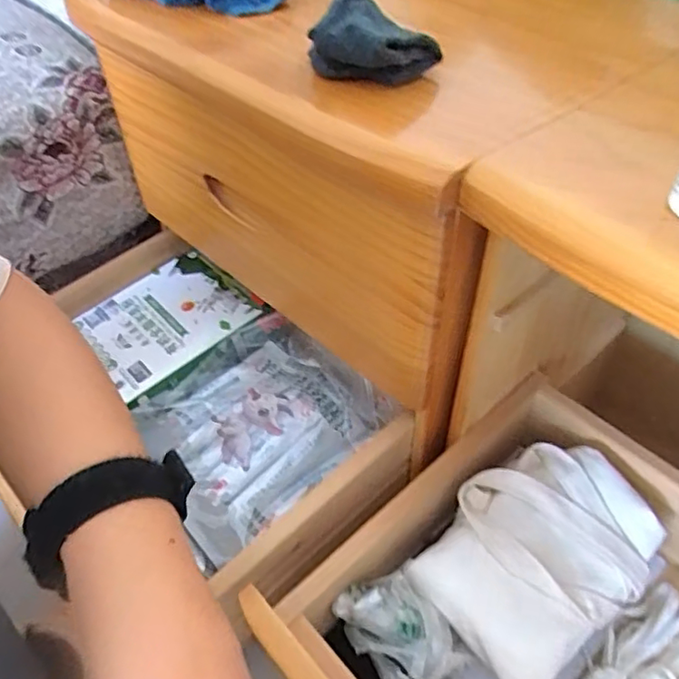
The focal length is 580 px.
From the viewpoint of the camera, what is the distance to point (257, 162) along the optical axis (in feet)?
1.409

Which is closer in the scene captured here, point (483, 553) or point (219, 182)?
point (483, 553)

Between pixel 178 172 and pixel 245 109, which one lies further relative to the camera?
pixel 178 172

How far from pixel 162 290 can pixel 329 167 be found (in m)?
0.361

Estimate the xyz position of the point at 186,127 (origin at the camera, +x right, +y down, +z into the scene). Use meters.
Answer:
(-0.123, -0.171, 0.482)

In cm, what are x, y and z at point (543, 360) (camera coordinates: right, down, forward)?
(18.8, 2.0, 52.8)

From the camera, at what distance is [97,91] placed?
1.876 feet

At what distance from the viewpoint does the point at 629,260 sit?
25.1 cm

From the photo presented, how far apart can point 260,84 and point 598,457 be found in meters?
0.373

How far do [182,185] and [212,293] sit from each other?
5.58 inches

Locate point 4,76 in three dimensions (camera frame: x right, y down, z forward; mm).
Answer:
(-299, -235, 542)

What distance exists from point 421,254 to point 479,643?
0.273 meters

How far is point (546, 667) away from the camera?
38.3 centimetres

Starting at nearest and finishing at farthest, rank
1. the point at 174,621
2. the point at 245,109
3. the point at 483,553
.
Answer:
the point at 174,621 < the point at 245,109 < the point at 483,553

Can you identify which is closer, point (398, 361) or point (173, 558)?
point (173, 558)

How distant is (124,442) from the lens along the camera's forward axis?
0.267 m

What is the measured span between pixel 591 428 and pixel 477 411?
4.16 inches

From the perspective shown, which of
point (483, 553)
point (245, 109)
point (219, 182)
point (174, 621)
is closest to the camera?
point (174, 621)

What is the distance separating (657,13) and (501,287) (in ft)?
0.934

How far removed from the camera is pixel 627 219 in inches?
10.33

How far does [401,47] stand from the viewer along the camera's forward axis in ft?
1.159

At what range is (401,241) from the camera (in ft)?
1.170

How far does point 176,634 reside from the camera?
0.220 m
